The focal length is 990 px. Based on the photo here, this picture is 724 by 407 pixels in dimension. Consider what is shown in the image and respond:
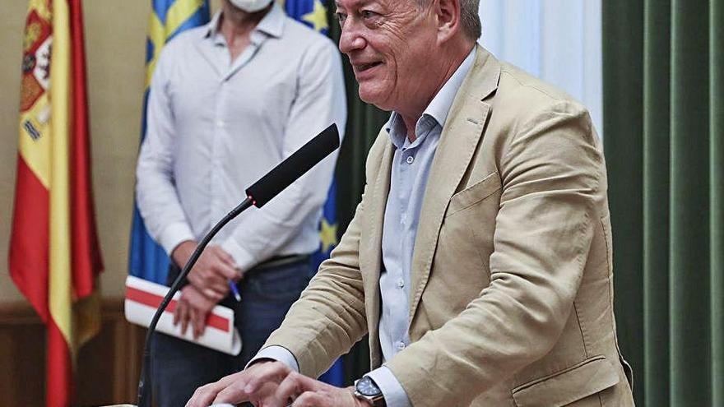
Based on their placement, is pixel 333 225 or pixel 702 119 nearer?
pixel 702 119

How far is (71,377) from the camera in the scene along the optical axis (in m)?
3.87

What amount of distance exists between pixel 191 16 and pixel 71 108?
1.97ft

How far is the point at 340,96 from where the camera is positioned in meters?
3.55

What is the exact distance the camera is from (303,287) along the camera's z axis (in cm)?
339

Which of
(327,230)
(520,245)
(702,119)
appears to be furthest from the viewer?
(327,230)

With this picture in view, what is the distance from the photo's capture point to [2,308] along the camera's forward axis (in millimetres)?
4250

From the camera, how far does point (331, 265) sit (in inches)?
73.5

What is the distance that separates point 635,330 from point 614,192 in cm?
39

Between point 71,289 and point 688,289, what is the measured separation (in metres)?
2.39

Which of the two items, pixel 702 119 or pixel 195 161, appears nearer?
pixel 702 119

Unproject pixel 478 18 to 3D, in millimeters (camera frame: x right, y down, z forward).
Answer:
(205, -326, 1739)

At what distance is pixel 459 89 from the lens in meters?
1.65

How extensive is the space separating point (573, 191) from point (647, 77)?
1.34 m

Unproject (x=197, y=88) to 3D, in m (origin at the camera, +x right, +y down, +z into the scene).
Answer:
(-0.58, -0.41, 3.50)

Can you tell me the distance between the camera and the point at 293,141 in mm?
3367

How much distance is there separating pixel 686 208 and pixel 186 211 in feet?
5.87

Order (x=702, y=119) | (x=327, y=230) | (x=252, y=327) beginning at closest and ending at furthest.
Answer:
(x=702, y=119), (x=252, y=327), (x=327, y=230)

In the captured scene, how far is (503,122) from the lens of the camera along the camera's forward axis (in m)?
1.56

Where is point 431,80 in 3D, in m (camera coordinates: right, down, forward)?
(0.12, -0.21, 1.67)

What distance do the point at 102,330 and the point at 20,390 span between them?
423 millimetres

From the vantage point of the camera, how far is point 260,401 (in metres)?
1.44

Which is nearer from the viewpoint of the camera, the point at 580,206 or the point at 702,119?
the point at 580,206
